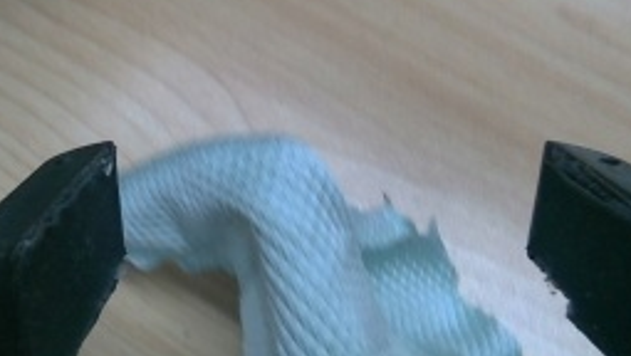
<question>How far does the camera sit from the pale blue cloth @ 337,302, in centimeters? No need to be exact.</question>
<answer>That's 12 centimetres.</answer>
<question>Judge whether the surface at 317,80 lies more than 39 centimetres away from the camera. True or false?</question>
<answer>False</answer>
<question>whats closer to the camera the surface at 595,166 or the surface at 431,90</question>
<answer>I'd say the surface at 595,166.</answer>
